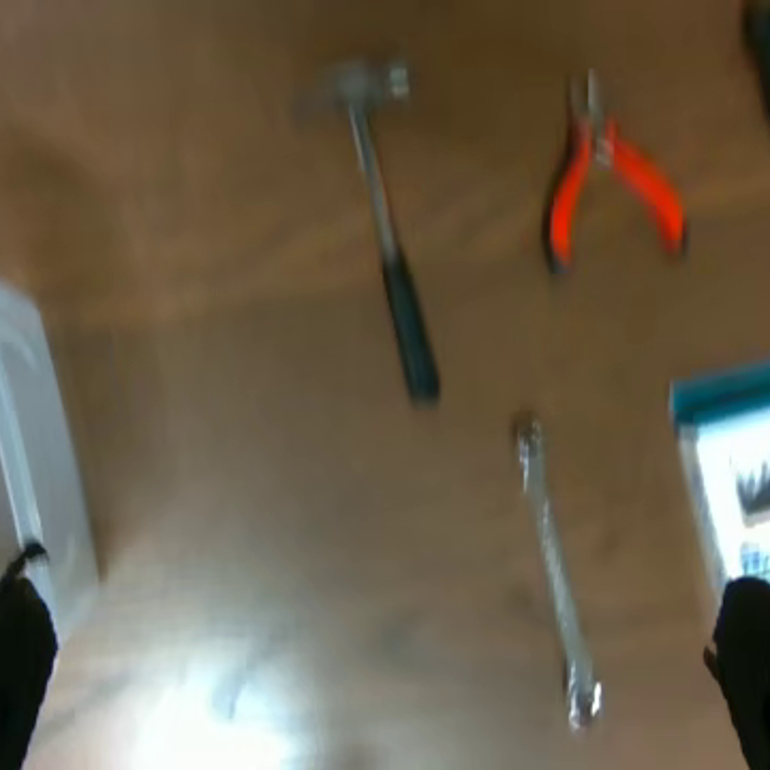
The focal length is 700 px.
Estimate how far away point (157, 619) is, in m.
0.366
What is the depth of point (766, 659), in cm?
8.2
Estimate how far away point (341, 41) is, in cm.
37.8
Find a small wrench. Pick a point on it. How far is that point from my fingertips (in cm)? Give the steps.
Where the fingertips would meet: pixel (375, 636), depth ≈ 9.5 cm
Small wrench: pixel (580, 681), depth ≈ 38.3 cm
Forward = object depth − fingertip depth = 38.3 − 9.5 = 28.8 cm
Right of the fingertips ≈ 11.3 cm
Down from the fingertips ≈ 13.1 cm
Straight-line distance = √(forward² + right² + down²) = √(28.8² + 11.3² + 13.1²) = 33.6 cm
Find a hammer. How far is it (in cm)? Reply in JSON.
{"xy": [362, 86], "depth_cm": 37.7}
